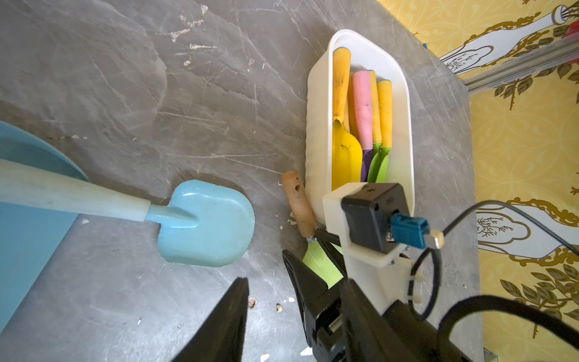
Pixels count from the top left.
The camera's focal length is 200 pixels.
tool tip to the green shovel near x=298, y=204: 14cm.
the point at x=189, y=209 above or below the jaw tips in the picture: Above.
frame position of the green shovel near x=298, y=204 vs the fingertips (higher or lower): Higher.
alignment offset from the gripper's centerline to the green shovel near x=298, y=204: 1cm right and 5cm down.
